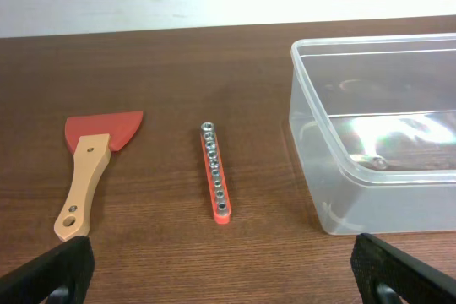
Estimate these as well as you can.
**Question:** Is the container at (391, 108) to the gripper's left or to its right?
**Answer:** right

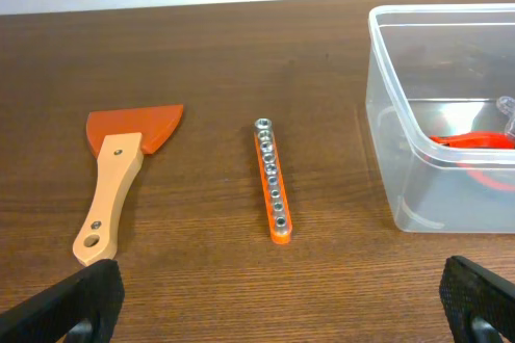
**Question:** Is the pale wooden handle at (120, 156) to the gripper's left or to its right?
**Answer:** left

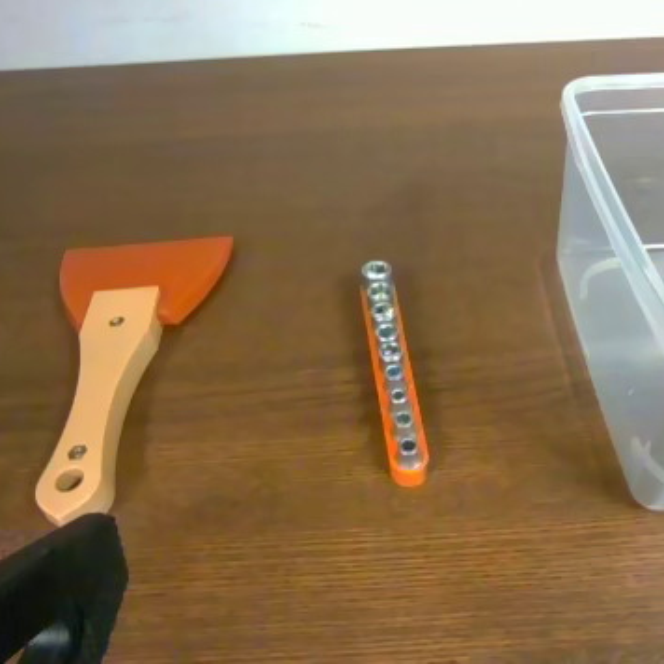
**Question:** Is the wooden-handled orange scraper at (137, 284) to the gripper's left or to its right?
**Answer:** left

